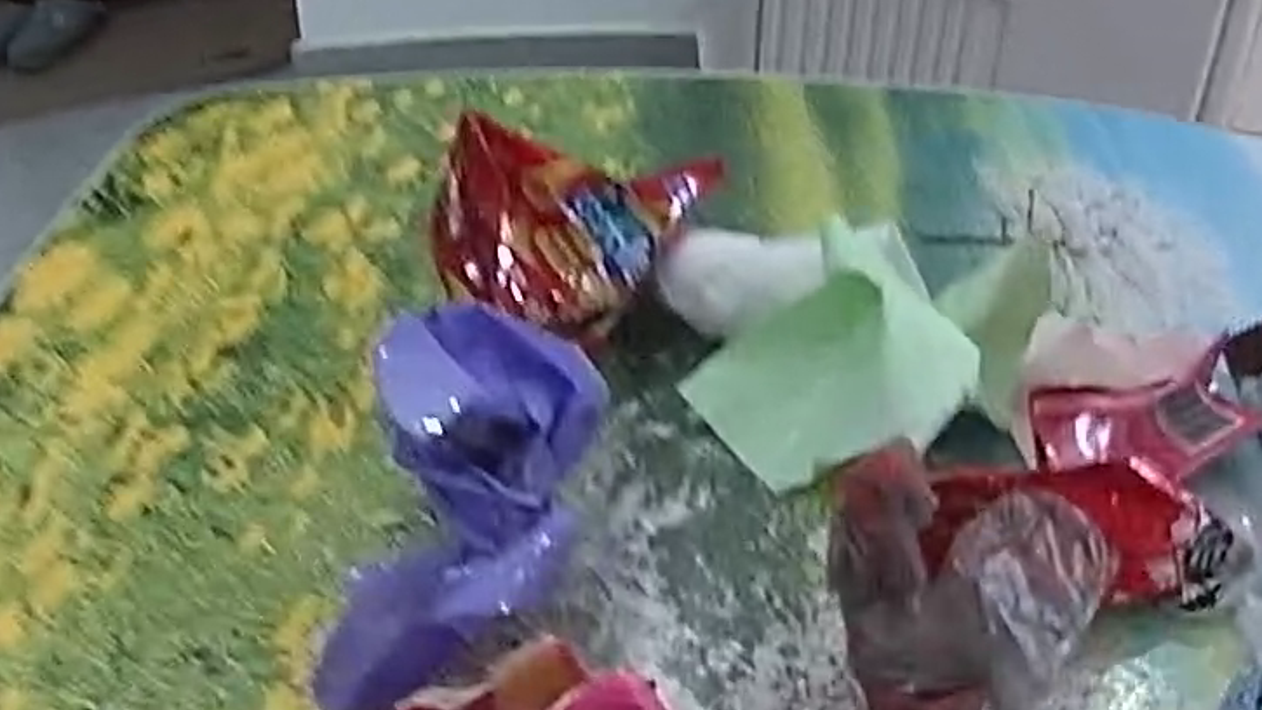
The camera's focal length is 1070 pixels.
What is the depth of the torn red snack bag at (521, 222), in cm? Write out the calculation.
Actual size: about 6.2 cm
Edges: (433, 205), (660, 250)
Apparent size = sqrt((660 - 433)^2 + (250 - 205)^2) = 231 px
Depth = focal length * actual size / apparent size = 1070 * 6.2 / 231 = 28.7 cm
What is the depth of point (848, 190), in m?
0.365
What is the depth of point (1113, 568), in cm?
21.6
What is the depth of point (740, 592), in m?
0.239
